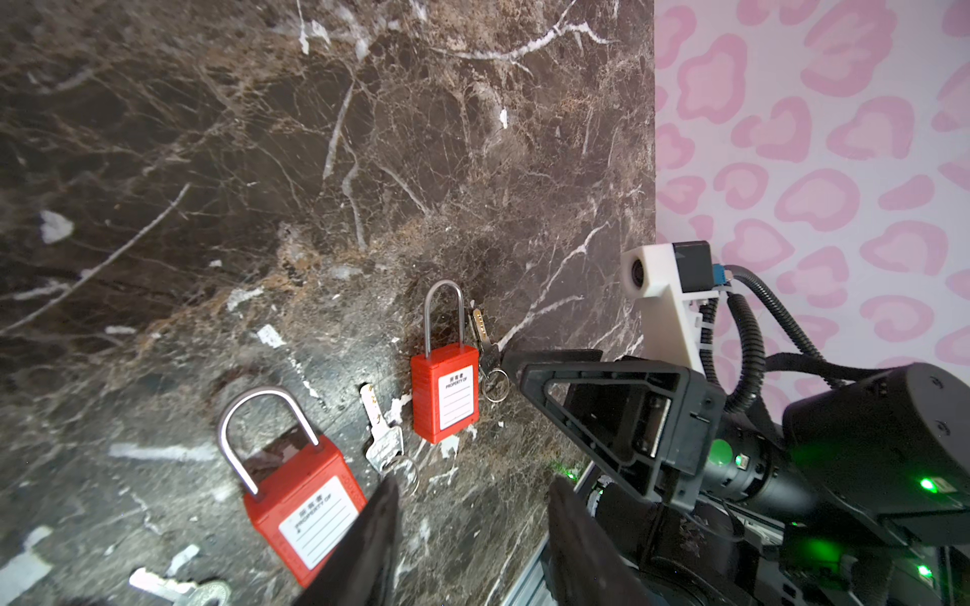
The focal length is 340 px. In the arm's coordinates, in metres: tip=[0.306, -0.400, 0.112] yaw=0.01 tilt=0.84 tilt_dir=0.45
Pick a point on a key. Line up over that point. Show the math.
Key: pixel (385, 449)
Where the gripper would land: (317, 392)
Offset right in the image ≈ 0.034 m
Offset up in the image ≈ -0.040 m
Image right, in the arm's axes = (cos(yaw), sin(yaw)) = (cos(0.01), sin(0.01)) = (1.000, 0.010)
Image up, in the arm's axes = (-sin(yaw), cos(yaw)) = (-0.010, 1.000)
Move = offset right * image right + offset up * image up = 0.034 * (1.000, 0.010) + (-0.040) * (-0.010, 1.000) = (0.034, -0.040) m
Goal = tip + move = (0.306, -0.400) + (0.034, -0.040) = (0.340, -0.440) m
Length of the move = sqrt(0.034^2 + (-0.040)^2) = 0.052 m
Lined up to begin with (within 0.02 m)? 0.052 >= 0.02, so no
